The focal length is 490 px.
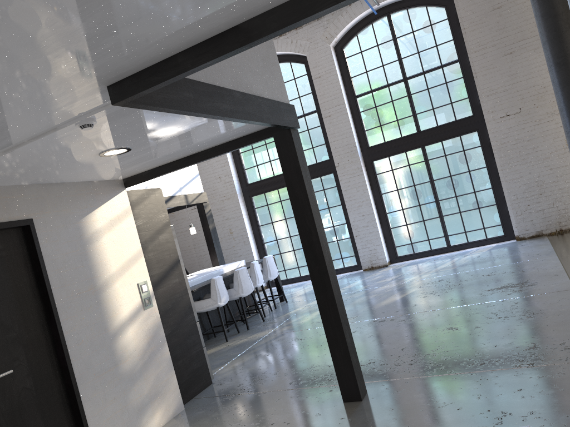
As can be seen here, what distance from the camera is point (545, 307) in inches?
195

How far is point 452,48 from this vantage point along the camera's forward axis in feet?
31.3

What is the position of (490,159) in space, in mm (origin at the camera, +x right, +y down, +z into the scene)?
(3925, -1185, 9445)

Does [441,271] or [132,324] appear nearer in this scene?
[132,324]

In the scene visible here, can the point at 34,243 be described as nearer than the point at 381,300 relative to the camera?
Yes

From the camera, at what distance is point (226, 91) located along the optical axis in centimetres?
300

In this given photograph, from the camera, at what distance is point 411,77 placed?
9897 millimetres

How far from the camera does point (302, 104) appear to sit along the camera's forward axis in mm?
10918

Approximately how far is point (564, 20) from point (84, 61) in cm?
768

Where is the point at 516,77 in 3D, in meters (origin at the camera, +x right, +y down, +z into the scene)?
(4.16, -2.59, 8.88)

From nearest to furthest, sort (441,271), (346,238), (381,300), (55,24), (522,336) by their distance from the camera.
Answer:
(55,24), (522,336), (381,300), (441,271), (346,238)

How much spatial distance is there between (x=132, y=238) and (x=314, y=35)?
23.8 feet

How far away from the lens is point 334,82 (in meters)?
10.2

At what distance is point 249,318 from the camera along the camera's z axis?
7.66 m

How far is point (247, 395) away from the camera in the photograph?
184 inches

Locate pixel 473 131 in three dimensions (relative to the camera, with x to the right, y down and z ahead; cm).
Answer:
(363, -173, 951)

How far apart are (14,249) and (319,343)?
3.44 meters

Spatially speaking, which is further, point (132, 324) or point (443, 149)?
point (443, 149)

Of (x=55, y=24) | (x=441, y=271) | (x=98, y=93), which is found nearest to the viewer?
(x=55, y=24)

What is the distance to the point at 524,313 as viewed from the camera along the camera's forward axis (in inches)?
194

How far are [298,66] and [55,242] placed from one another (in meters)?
8.12

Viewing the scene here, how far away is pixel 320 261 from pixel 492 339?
1.84 m

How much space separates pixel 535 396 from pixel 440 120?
744cm
